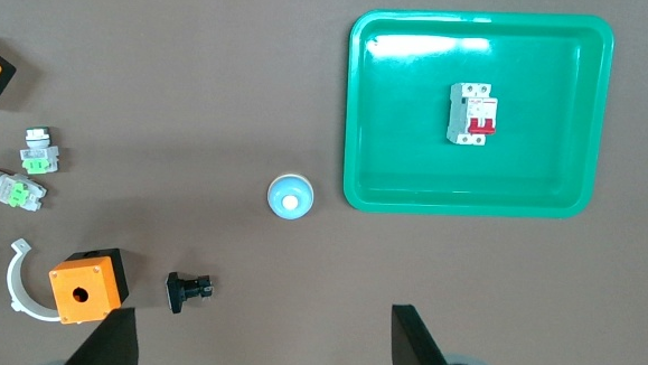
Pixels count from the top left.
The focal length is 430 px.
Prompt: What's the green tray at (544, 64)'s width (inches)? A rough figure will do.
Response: Approx. 13 in.

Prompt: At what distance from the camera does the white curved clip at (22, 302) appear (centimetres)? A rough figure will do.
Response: Approx. 63 cm.

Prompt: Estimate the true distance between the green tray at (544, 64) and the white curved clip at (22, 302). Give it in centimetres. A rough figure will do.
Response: Approx. 81 cm.

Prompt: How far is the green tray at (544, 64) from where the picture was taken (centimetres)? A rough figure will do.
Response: Approx. 57 cm.

